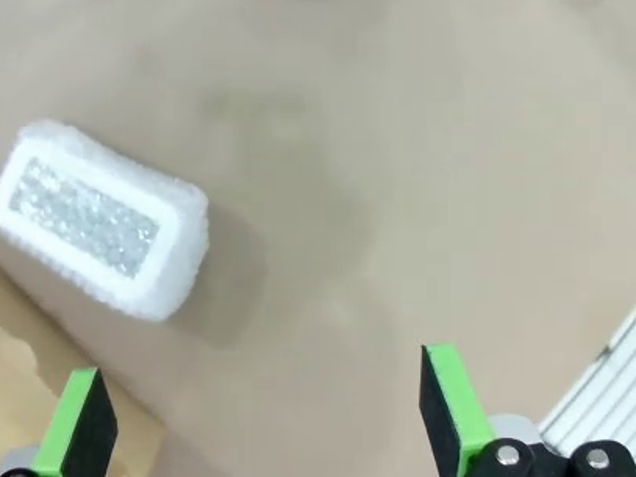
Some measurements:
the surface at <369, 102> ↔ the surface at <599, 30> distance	216 millimeters
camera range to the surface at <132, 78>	400 millimeters
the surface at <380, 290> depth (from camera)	430 millimeters
